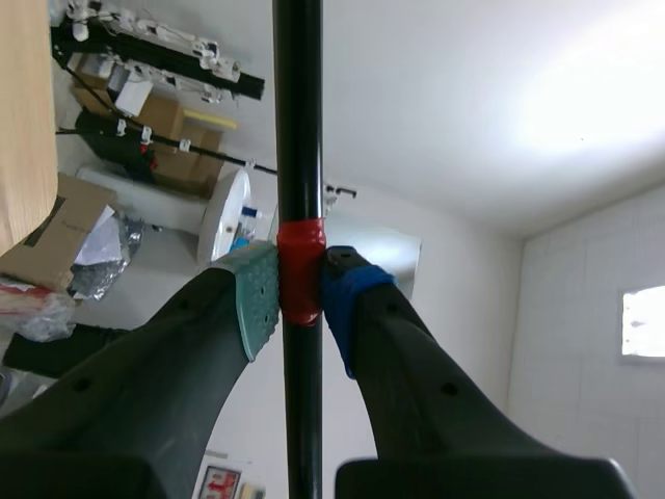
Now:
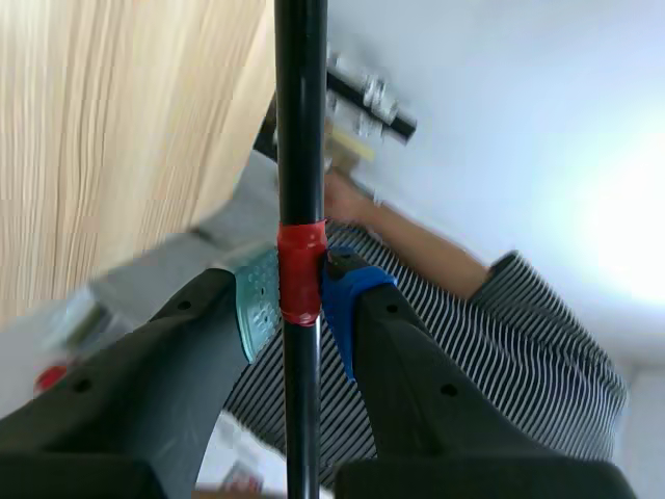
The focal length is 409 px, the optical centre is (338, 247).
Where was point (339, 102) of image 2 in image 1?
[178, 78]
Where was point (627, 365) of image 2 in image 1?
[516, 240]
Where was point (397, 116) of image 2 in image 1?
[242, 73]
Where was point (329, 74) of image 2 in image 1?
[154, 48]
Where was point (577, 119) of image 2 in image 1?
[405, 31]
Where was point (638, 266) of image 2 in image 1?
[497, 152]
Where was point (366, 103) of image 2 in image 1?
[204, 67]
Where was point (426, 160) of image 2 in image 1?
hidden
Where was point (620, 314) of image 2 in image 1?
[498, 198]
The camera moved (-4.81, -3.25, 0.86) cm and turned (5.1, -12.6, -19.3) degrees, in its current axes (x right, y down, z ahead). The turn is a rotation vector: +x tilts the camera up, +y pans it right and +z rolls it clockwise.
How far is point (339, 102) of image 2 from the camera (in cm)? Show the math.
Match in image 1: (178, 78)
Lens distortion: small
Corrected for the turn = (178, 78) rotated by (-5.1, 12.6, 19.3) degrees = (330, 100)
Parallax in x = 330 - 339 = -9 px, too small to triangulate
Depth by eye ~ 175.1 cm
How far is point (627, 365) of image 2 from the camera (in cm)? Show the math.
Match in image 1: (516, 240)
Lens distortion: small
Corrected for the turn = (516, 240) rotated by (-5.1, 12.6, 19.3) degrees = (621, 362)
Parallax in x = 621 - 627 = -6 px, too small to triangulate
Depth by eye ~ 233.8 cm
